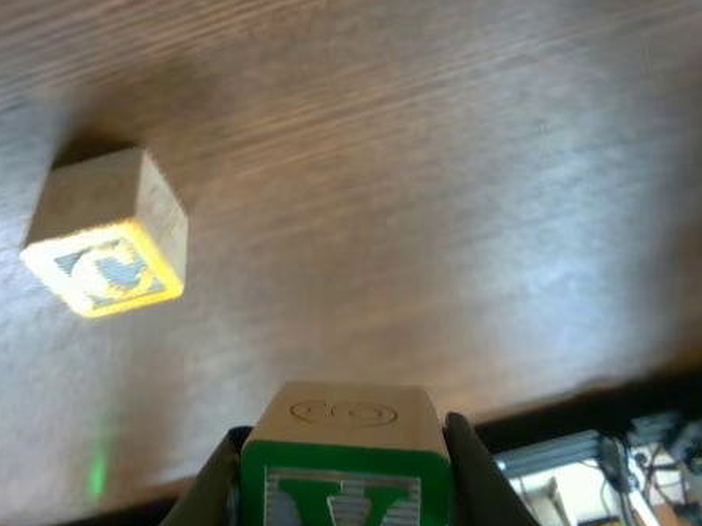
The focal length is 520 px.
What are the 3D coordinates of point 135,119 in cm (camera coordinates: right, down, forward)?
(-5.8, -3.8, 13.6)

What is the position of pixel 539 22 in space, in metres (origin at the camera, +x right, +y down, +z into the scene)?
(0.049, -0.063, 0.136)

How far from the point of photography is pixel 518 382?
0.29 m

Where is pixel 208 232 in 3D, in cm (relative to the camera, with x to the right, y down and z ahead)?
(-4.8, -1.0, 17.1)

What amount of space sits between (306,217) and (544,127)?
0.08m

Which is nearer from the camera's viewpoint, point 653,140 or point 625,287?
point 653,140

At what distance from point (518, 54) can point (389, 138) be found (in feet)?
0.14

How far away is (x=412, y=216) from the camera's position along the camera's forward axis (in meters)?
0.18

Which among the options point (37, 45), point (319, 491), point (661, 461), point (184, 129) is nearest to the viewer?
point (319, 491)

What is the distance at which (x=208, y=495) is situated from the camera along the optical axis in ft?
0.23

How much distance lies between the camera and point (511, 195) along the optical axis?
0.18 m

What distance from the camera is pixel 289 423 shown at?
0.08 meters

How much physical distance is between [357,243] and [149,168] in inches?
3.00

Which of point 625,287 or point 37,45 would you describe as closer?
point 37,45

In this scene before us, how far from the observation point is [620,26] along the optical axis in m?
0.14

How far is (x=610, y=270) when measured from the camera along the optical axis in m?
0.23

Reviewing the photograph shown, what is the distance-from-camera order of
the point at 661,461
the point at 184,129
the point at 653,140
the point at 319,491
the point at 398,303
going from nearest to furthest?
the point at 319,491, the point at 184,129, the point at 653,140, the point at 398,303, the point at 661,461

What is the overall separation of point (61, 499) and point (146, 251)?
0.888 feet

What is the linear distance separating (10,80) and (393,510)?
0.427 feet

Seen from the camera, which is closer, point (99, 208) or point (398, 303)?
point (99, 208)

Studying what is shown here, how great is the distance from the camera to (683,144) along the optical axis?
17.8cm

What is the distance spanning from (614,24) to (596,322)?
0.518ft

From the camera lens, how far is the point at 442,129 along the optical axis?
0.16 m
